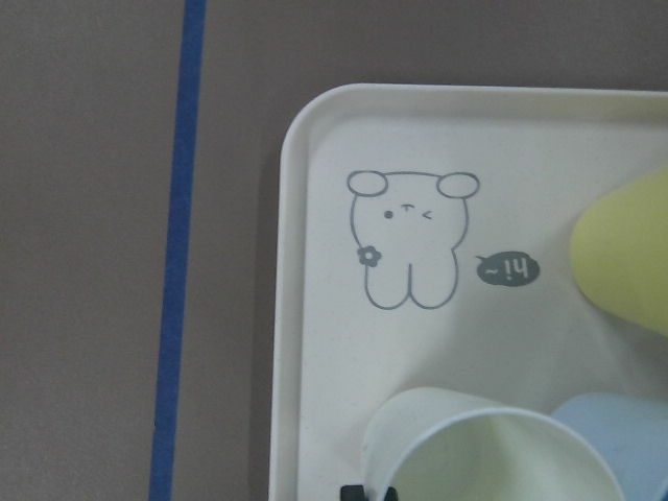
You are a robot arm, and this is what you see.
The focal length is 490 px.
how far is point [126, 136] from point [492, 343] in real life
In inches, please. 7.5 inches.
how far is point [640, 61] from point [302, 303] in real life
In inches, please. 7.6 inches.
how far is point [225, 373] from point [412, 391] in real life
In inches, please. 3.3 inches.
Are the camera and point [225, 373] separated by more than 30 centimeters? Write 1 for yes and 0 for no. 0
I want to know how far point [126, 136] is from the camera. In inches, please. 8.7 inches.
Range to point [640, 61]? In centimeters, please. 22.6 centimeters.
